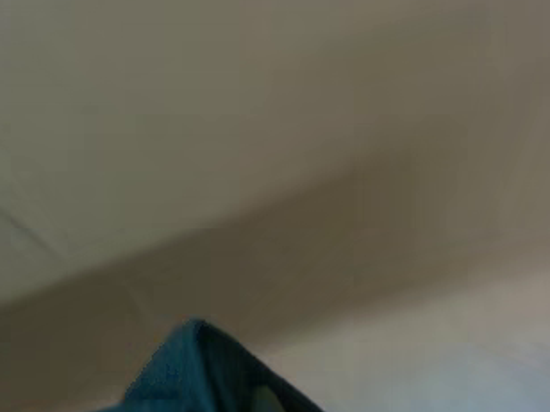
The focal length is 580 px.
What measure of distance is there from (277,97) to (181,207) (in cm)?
10.6

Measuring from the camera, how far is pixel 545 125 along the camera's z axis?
38.7 centimetres

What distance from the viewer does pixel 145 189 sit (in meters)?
0.363

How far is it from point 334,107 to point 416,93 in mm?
49

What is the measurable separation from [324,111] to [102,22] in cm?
13.5

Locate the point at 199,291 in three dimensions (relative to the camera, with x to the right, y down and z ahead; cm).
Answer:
(-6.2, 6.9, 46.6)

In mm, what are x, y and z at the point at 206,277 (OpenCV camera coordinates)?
(-55, 56, 454)

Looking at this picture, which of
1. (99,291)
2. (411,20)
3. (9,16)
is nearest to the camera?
(9,16)

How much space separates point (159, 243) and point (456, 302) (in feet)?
0.906

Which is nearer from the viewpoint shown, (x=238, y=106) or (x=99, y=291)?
(x=238, y=106)

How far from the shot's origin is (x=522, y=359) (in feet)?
1.582

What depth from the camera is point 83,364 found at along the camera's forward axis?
52.7cm

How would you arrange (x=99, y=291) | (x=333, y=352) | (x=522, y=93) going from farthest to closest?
1. (x=333, y=352)
2. (x=99, y=291)
3. (x=522, y=93)

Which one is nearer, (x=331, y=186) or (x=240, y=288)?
(x=331, y=186)

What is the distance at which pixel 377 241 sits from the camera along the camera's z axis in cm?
45.6

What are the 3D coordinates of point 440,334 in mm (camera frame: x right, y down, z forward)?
(144, 113, 518)

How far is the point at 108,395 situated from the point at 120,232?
0.896ft

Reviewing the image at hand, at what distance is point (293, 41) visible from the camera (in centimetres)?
30.0

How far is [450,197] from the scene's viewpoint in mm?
428

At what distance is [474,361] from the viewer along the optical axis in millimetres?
495

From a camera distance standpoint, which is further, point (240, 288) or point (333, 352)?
point (333, 352)

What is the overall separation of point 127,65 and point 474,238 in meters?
0.315

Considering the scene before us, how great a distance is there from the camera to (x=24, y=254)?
38.9 cm
